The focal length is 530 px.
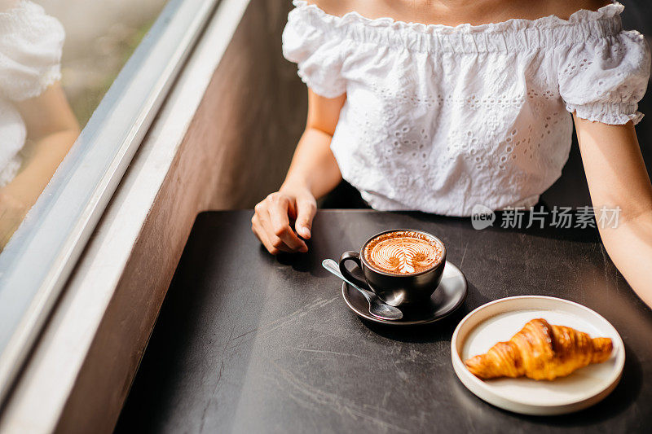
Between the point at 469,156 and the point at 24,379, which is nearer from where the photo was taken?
the point at 24,379

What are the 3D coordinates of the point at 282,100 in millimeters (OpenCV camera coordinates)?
(-193, -516, 2326)

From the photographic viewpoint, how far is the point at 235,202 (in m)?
1.71

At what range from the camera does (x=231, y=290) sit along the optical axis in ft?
3.26

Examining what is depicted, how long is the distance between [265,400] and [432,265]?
0.33m

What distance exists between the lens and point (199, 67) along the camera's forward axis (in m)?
1.45

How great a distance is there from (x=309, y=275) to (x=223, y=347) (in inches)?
8.8

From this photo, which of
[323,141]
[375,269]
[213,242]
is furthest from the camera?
[323,141]

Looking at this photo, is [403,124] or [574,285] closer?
[574,285]

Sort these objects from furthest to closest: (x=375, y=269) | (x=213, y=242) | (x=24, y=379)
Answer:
(x=213, y=242) → (x=375, y=269) → (x=24, y=379)

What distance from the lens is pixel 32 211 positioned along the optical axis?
0.88m

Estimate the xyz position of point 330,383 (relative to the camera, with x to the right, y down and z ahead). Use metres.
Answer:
(0.01, 0.25, 0.78)

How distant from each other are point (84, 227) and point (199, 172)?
446 mm

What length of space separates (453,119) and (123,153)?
73cm

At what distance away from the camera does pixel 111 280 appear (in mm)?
836

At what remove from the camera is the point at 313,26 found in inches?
50.6

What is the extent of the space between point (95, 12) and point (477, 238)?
1007mm

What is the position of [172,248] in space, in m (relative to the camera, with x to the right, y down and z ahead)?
(-0.32, 0.07, 1.10)

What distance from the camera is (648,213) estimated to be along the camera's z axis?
96cm

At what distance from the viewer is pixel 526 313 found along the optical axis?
85 cm

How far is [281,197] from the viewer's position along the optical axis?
3.80 feet

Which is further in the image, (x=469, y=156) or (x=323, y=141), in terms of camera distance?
(x=323, y=141)

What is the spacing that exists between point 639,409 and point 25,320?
85 cm
